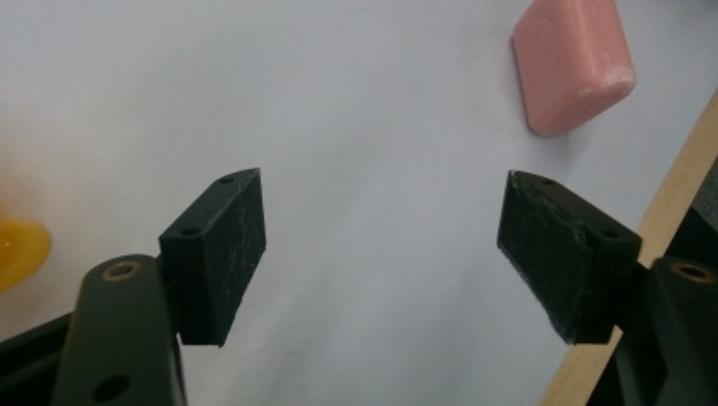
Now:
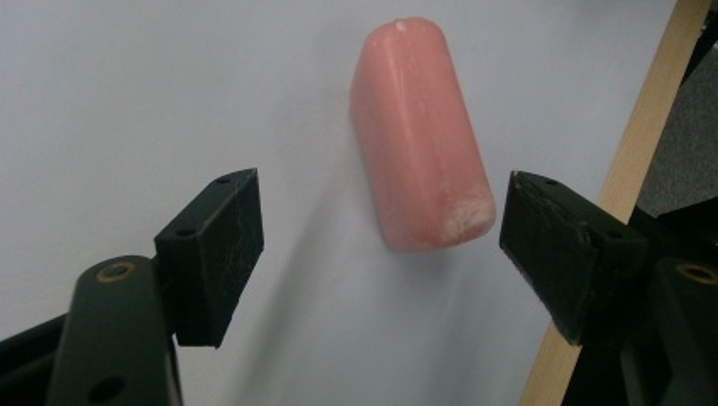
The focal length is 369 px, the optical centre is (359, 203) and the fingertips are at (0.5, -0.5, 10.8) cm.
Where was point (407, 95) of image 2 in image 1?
[583, 2]
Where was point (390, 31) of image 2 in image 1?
out of view
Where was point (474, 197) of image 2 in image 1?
[624, 65]
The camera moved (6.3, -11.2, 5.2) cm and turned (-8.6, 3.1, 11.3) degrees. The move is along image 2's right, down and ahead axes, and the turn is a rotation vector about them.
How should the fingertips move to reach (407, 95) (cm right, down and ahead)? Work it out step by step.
Same point in image 1: (583, 2)
Lens distortion: small
Corrected for the turn = (583, 2) rotated by (8.6, -3.1, -11.3) degrees = (527, -112)
Shift in y = -112 − 95 = -207 px
Pixels from centre = -112 − 203 = -315 px
Depth = (focal length × move down − pixels from centre × move ahead) / shift = (369 × (-11.2) − (-315) × 5.2) / (-207) = (-4132.8 − (-1638)) / (-207) = -2494.8 / (-207) = 12.1 cm
Right of the camera = (x − centre x) × depth / focal length = (407 − 359) × 12.1 / 369 = 1.6 cm
Down from the camera = (y − centre y) × depth / focal length = (95 − 203) × 12.1 / 369 = -3.5 cm
From the fingertips = (right, down, depth) − fingertips = (1.6, -3.5, 12.1) − (0.5, -0.5, 10.8) = (1.1, -3.0, 1.3) cm
Between the fingers? no
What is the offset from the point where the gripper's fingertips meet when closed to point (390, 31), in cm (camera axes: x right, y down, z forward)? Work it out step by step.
Same point in image 1: out of view, so can't triangulate
Estimated depth ≈ 12.1 cm
Right of the camera = (x − centre x) × depth / focal length = (390 − 359) × 12.1 / 369 = 1.0 cm
Down from the camera = (y − centre y) × depth / focal length = (31 − 203) × 12.1 / 369 = -5.6 cm
From the fingertips = (right, down, depth) − fingertips = (1.0, -5.6, 12.1) − (0.5, -0.5, 10.8) = (0.5, -5.1, 1.3) cm
Between the fingers? no
